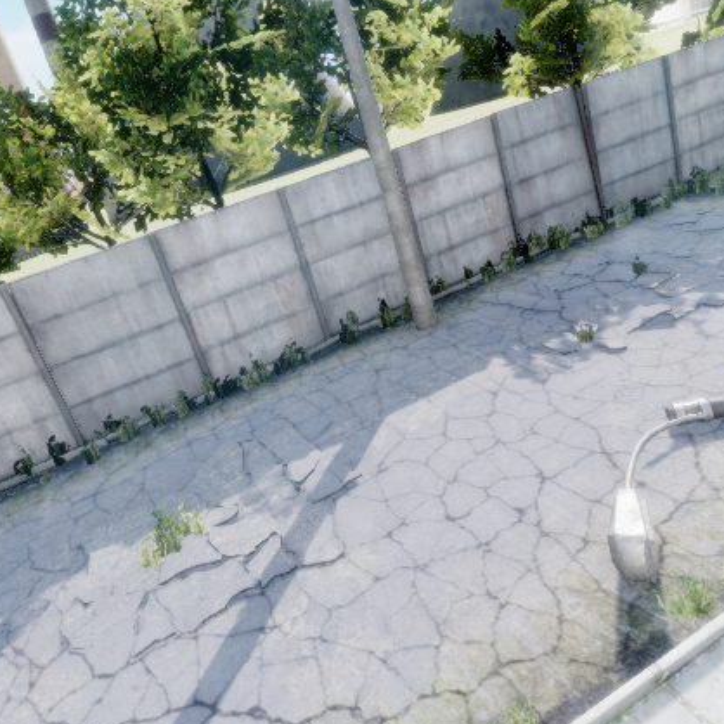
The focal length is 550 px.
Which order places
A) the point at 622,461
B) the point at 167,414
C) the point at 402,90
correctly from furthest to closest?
the point at 402,90 > the point at 167,414 > the point at 622,461

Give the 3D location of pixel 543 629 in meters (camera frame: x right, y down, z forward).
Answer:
(1.61, 2.37, 5.52)

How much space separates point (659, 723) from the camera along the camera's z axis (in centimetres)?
465

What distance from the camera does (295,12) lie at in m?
18.3

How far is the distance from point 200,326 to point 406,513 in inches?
263

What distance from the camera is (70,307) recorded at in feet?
34.7

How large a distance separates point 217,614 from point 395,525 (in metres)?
2.30

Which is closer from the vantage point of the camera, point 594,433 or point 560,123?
point 594,433

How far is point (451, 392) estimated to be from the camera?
31.6 ft

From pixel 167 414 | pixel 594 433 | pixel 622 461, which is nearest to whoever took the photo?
pixel 622 461

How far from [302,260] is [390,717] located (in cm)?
907

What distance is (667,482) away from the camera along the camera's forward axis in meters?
6.67

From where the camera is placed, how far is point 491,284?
13.6 meters

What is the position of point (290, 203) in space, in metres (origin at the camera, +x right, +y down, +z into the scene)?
(-1.61, -3.55, 11.87)

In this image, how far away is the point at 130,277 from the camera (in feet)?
35.7

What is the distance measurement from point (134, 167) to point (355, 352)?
6136mm

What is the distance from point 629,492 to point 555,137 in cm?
1142

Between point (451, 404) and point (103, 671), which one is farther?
point (451, 404)

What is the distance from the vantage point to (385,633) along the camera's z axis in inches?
232

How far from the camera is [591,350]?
31.5 ft

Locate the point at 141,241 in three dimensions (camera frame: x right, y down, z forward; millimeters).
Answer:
(-4491, -2457, 10714)

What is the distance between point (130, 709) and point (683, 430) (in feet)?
22.8

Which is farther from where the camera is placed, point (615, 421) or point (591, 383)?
point (591, 383)
